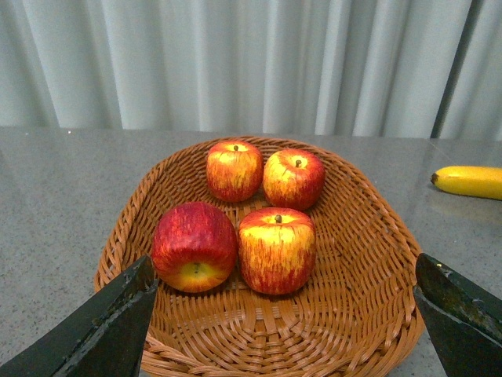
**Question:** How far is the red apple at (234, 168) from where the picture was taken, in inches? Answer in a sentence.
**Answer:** The camera sees the red apple at (234, 168) at a depth of 14 inches.

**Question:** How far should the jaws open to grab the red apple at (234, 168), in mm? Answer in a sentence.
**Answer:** The real-world width of the red apple at (234, 168) is close to 65 millimeters.

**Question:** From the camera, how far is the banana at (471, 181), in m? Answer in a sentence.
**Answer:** In camera coordinates, the banana at (471, 181) has a depth of 0.43 meters.

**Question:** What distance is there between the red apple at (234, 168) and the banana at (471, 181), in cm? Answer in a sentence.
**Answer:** A string stretched from the red apple at (234, 168) to the banana at (471, 181) would measure 33 centimeters.

